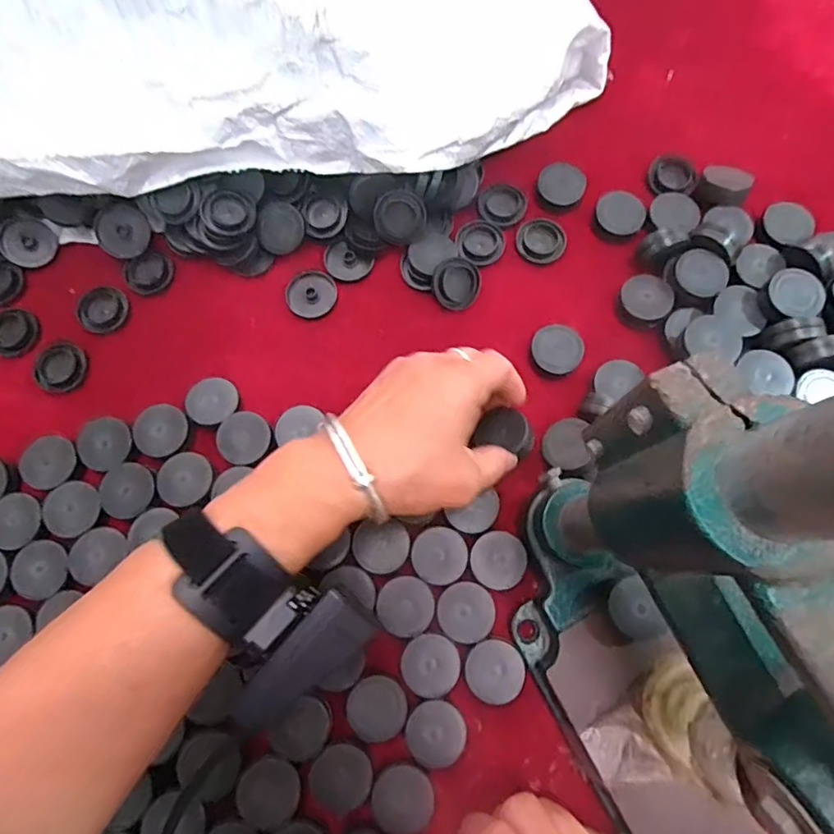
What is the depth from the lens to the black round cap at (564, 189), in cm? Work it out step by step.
Edges: (535, 186), (586, 186)
Real size across the view ≈ 3.6 cm
Size in the image = 586 − 535 = 51 px
Focal length ≈ 550 px
Depth = focal length × real size ÷ size in the image = 550 × 3.6 ÷ 51 = 38.8 cm
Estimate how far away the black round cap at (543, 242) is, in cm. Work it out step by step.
Edges: (515, 242), (566, 242)
Real size across the view ≈ 3.5 cm
Size in the image = 566 − 515 = 51 px
Depth = focal length × real size ÷ size in the image = 550 × 3.5 ÷ 51 = 37.7 cm
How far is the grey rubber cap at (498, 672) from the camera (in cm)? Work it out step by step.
Edges: (494, 638), (495, 706)
Real size across the view ≈ 3.7 cm
Size in the image = √((495 − 494)² + (706 − 638)²) = 68 px
Depth = focal length × real size ÷ size in the image = 550 × 3.7 ÷ 68 = 29.9 cm
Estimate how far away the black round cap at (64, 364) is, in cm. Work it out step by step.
Edges: (33, 368), (89, 368)
Real size across the view ≈ 3.6 cm
Size in the image = 89 − 33 = 56 px
Depth = focal length × real size ÷ size in the image = 550 × 3.6 ÷ 56 = 35.4 cm
